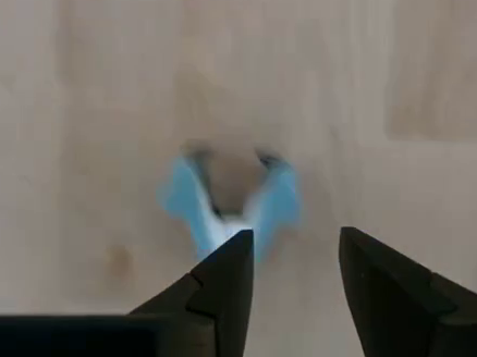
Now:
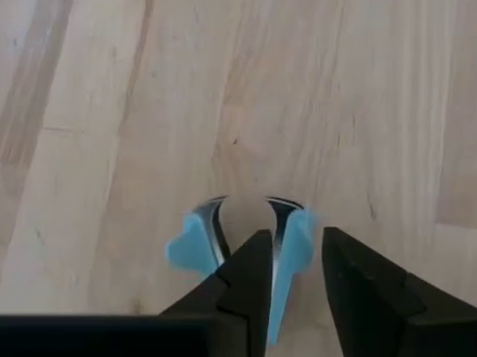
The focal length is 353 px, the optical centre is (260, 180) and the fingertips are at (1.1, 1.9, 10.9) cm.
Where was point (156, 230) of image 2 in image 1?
[129, 175]
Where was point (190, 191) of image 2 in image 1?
[159, 132]
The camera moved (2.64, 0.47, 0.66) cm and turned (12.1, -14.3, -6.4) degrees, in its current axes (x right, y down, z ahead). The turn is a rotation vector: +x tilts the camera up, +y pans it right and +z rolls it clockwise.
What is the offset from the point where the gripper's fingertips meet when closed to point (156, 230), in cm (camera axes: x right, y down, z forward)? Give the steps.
Same point in image 1: (129, 175)
Lens distortion: small
Without the rotation = (129, 175) rotated by (-12.1, 14.3, 6.4) degrees = (219, 239)
Parallax in x = 219 − 156 = 63 px
Pixels from centre = 219 − 260 = -41 px
Depth = (focal length × move right − pixels from centre × move ahead) ÷ parallax = (353 × 2.64 − (-41) × 0.66) ÷ 63 = (931.92 − (-27.06)) ÷ 63 = 958.98 ÷ 63 = 15.2 cm
Right of the camera = (x − centre x) × depth ÷ focal length = (156 − 260) × 15.2 ÷ 353 = -4.5 cm
Down from the camera = (y − centre y) × depth ÷ focal length = (230 − 180) × 15.2 ÷ 353 = 2.2 cm
From the fingertips = (right, down, depth) − fingertips = (-4.5, 2.2, 15.2) − (1.1, 1.9, 10.9) = (-5.6, 0.3, 4.3) cm
Would closing now pinch that exact spot? no
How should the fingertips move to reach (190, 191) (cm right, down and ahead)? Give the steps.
Same point in image 1: (159, 132)
Lens distortion: small
Without the rotation = (159, 132) rotated by (-12.1, 14.3, 6.4) degrees = (252, 202)
Parallax in x = 252 − 190 = 62 px
Pixels from centre = 252 − 260 = -8 px
Depth = (focal length × move right − pixels from centre × move ahead) ÷ parallax = (353 × 2.64 − (-8) × 0.66) ÷ 62 = (931.92 − (-5.28)) ÷ 62 = 937.2 ÷ 62 = 15.1 cm
Right of the camera = (x − centre x) × depth ÷ focal length = (190 − 260) × 15.1 ÷ 353 = -3.0 cm
Down from the camera = (y − centre y) × depth ÷ focal length = (191 − 180) × 15.1 ÷ 353 = 0.5 cm
From the fingertips = (right, down, depth) − fingertips = (-3.0, 0.5, 15.1) − (1.1, 1.9, 10.9) = (-4.1, -1.4, 4.2) cm
Would closing now pinch that exact spot? no
